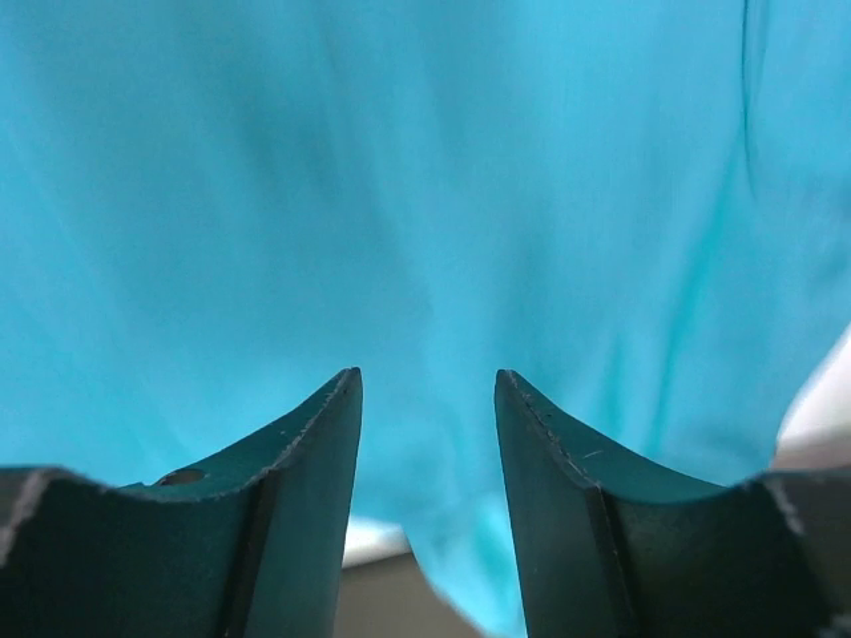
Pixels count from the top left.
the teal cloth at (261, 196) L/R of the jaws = left
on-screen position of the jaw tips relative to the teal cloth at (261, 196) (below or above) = below
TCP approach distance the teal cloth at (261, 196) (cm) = 6.3
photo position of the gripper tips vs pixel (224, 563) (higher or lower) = higher
